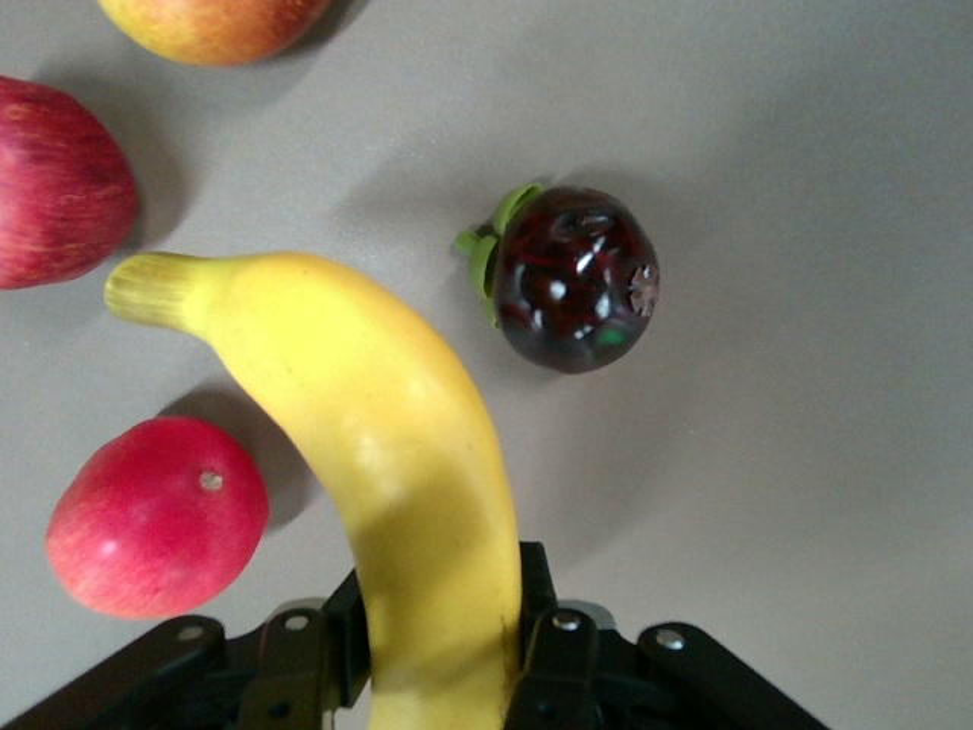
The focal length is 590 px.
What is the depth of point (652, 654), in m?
0.105
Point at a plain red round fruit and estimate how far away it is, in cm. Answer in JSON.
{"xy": [157, 525], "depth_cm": 20.9}
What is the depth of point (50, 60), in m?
0.217
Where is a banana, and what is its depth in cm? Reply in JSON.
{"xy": [353, 373], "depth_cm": 11.2}
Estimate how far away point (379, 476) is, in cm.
11.3
